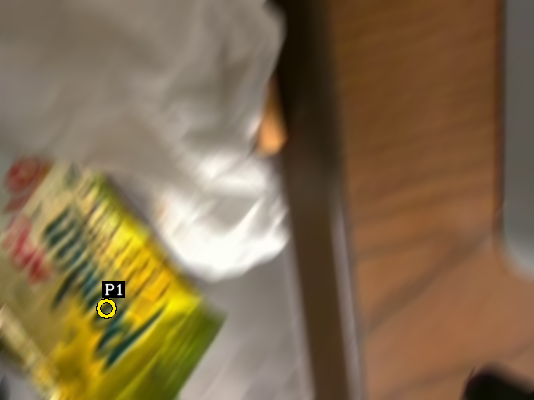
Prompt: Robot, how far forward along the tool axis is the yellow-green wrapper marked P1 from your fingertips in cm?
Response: 3 centimetres

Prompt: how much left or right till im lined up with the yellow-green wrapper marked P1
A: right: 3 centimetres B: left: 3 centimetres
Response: B

